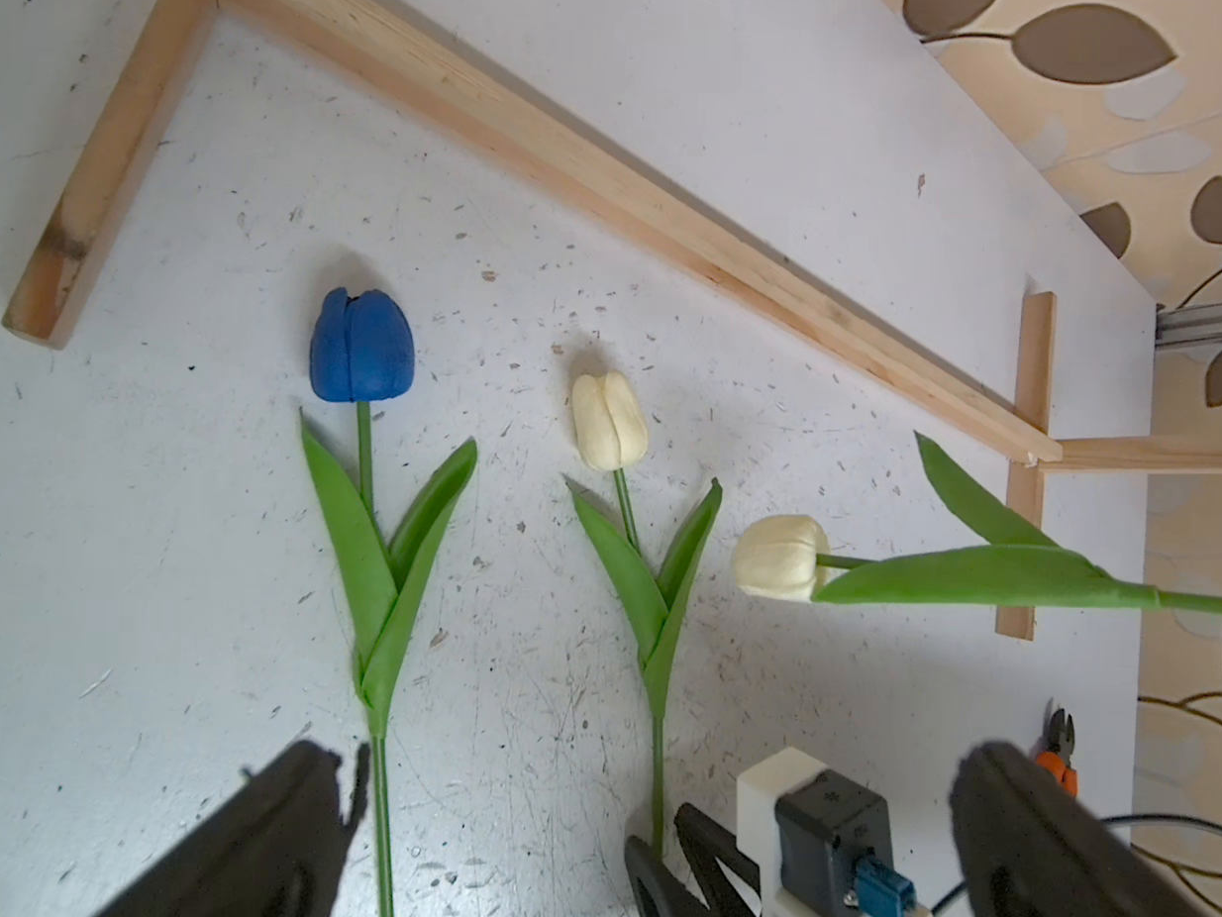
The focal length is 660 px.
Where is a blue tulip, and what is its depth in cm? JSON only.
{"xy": [362, 334], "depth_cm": 24.1}
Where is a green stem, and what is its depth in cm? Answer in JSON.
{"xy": [382, 804], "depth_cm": 25.9}
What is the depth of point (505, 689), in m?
0.295
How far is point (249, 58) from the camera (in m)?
0.256
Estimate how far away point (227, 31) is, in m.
0.252
